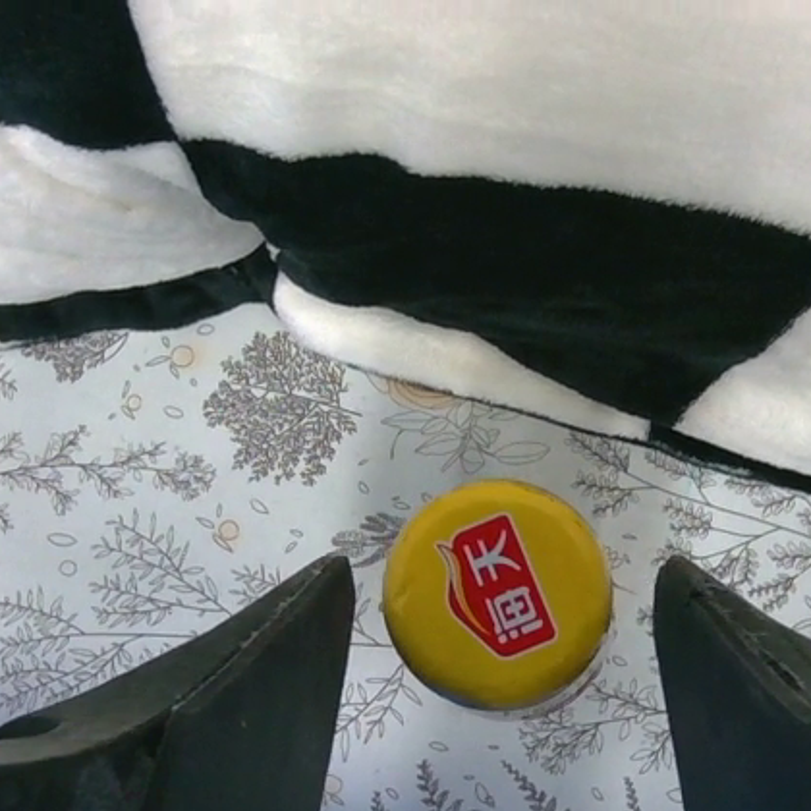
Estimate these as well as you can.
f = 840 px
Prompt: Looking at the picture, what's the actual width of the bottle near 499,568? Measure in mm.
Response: About 32mm, judging by the image.

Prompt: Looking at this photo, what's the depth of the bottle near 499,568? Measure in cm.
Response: Roughly 11.7cm.

